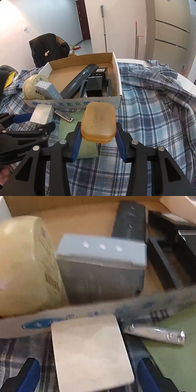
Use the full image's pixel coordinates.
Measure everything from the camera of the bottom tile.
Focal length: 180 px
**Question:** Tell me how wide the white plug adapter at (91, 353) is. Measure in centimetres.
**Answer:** 4.4 cm

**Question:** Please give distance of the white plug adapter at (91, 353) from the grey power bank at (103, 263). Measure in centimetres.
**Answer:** 5.4 cm

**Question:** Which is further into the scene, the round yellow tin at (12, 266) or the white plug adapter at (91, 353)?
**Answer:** the white plug adapter

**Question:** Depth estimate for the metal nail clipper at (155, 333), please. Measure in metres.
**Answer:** 0.128 m

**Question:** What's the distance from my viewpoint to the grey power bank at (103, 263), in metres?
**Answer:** 0.087 m

